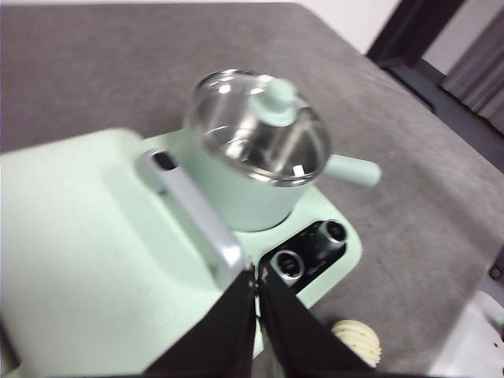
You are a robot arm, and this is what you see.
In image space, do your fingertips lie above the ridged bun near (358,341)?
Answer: Yes.
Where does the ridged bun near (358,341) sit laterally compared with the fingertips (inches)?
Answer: Approximately 4.2 in right.
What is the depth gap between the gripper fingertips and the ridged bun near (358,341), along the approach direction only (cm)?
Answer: About 19.7 cm along the axis.
